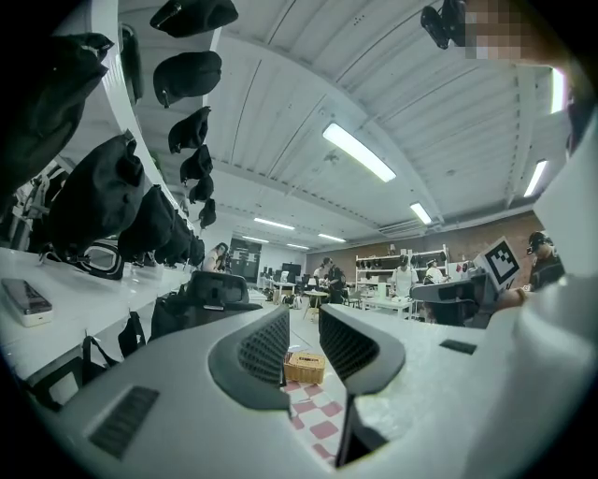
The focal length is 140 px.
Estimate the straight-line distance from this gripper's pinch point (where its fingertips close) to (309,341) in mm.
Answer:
2670

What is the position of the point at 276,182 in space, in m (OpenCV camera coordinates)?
(-0.491, -1.052, 2.634)

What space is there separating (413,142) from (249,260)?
4.970m

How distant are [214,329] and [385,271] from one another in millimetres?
4905

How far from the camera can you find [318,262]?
16.133 feet

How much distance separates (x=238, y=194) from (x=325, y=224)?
289.4cm

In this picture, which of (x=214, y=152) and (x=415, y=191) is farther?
(x=415, y=191)

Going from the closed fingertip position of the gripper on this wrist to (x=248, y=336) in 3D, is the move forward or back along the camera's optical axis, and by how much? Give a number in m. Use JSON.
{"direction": "back", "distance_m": 0.045}

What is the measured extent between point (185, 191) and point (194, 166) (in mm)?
395

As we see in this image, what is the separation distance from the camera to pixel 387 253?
4.170 meters

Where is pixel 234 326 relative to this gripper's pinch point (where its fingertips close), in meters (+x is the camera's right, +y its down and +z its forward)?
(-0.047, 0.000, -0.039)

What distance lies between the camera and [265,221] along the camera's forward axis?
373.2 centimetres

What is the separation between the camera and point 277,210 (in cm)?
401.5

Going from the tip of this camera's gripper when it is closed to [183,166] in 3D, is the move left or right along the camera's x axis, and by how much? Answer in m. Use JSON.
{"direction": "left", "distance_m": 0.578}

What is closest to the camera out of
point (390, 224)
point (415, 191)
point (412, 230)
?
point (415, 191)

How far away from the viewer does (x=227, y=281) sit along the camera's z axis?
0.640m

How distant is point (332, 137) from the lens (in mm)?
1259

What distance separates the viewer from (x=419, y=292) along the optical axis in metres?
0.192

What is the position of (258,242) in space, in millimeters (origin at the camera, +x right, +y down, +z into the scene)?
(-1482, 212, 4746)

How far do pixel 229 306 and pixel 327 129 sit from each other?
5.346 feet

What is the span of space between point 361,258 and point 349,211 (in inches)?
80.62

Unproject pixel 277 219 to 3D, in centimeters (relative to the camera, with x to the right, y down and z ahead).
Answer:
(-76.3, -56.7, 456.1)

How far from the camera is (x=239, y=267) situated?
4.361 metres

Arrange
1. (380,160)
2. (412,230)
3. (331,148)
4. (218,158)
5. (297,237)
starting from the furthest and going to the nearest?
(297,237) → (412,230) → (218,158) → (331,148) → (380,160)

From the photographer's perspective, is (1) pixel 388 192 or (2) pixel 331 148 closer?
(2) pixel 331 148

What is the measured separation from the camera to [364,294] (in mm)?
4261

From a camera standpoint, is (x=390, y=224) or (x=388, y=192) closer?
(x=388, y=192)
